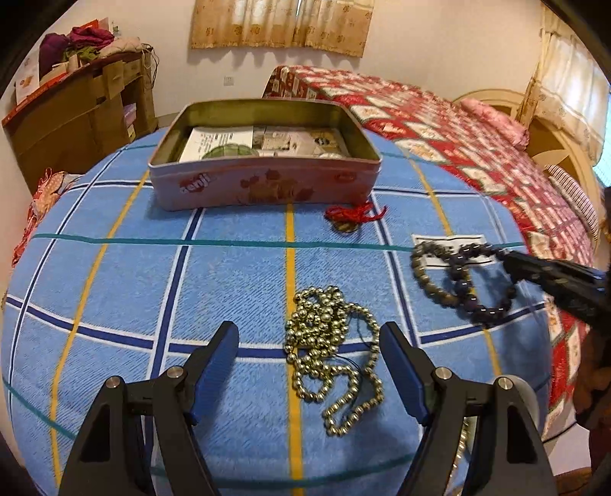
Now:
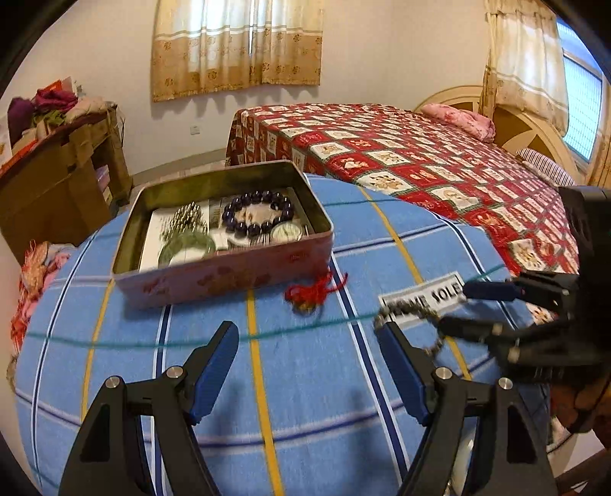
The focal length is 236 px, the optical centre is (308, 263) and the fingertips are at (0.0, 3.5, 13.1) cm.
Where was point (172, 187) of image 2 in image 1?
[219, 106]
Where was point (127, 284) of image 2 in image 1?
[164, 174]
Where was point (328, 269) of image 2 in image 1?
[367, 202]
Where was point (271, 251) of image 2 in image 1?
[322, 164]
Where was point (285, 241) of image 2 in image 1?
[336, 158]
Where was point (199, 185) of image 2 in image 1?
[246, 110]
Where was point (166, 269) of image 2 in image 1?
[211, 163]
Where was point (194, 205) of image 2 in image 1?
[238, 128]
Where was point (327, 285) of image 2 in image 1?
[366, 213]
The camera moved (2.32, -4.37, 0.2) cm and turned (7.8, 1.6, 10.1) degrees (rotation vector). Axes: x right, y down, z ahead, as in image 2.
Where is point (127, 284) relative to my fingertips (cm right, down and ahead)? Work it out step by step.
Same point in image 1: (164, 174)
Lens distortion: too large to triangulate
Estimated depth ≈ 15.0 cm
Right of the camera ≈ -14.8 cm
Down from the camera ≈ 1.8 cm
From the fingertips = (right, down, depth) − fingertips = (-14.8, 1.8, 15.0) − (0.0, 3.5, 13.1) = (-14.8, -1.7, 1.9) cm
If I closed now, would that point be between the fingertips? no
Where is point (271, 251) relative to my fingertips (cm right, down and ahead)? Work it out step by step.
Same point in image 1: (322, 164)
Lens distortion: too large to triangulate
Estimated depth ≈ 18.1 cm
Right of the camera = (x − centre x) × depth ÷ focal length = (271 − 308) × 18.1 ÷ 236 = -2.8 cm
Down from the camera = (y − centre y) × depth ÷ focal length = (251 − 263) × 18.1 ÷ 236 = -0.9 cm
From the fingertips = (right, down, depth) − fingertips = (-2.8, -0.9, 18.1) − (0.0, 3.5, 13.1) = (-2.8, -4.4, 5.0) cm
If I closed now, would that point be between the fingertips? no
